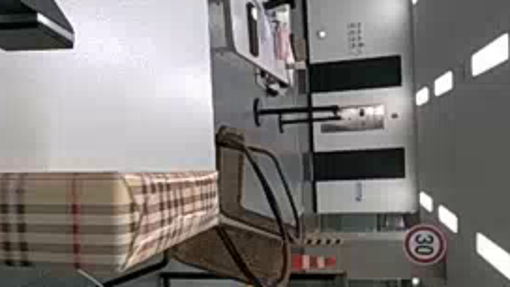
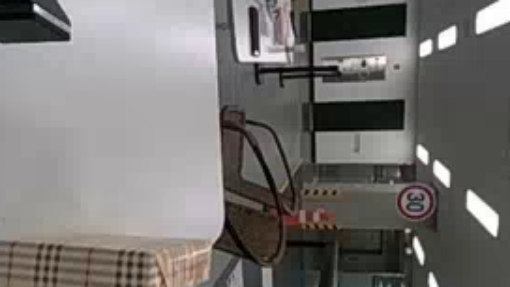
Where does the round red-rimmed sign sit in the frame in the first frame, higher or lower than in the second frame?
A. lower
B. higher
A
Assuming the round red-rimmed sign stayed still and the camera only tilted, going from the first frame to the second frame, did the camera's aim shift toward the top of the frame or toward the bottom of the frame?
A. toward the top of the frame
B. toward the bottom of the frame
B
